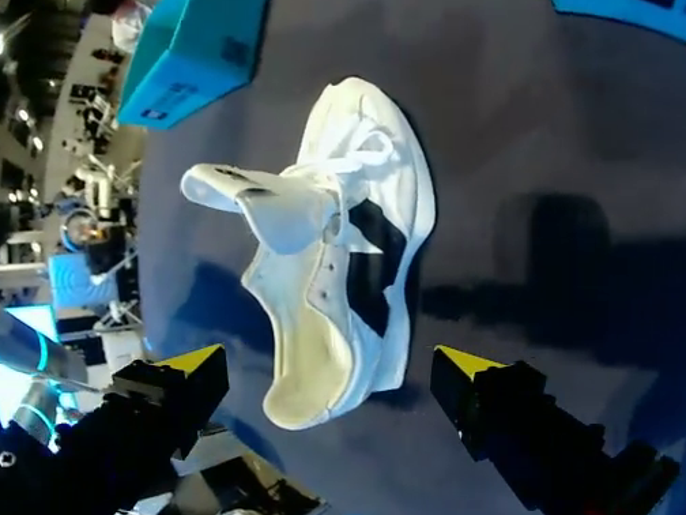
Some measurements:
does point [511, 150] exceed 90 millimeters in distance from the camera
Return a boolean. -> True
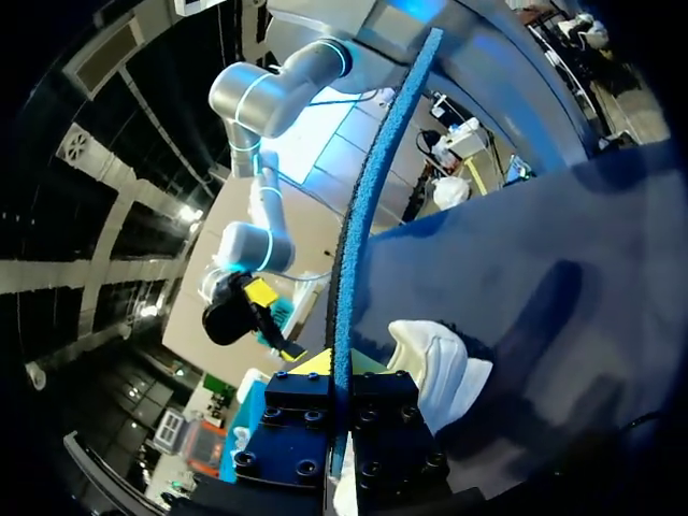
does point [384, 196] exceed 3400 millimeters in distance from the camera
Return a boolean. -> False
